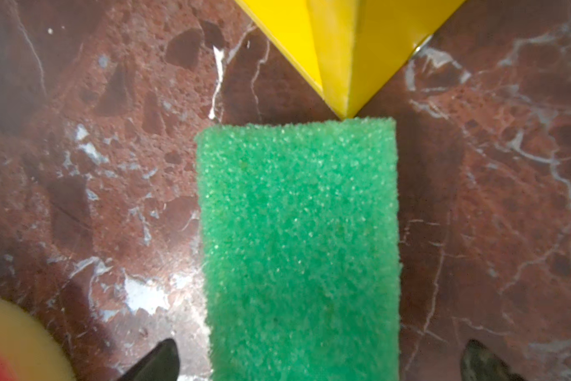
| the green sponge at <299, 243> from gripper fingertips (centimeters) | 3.4 |
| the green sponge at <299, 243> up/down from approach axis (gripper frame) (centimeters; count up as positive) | 3.0 |
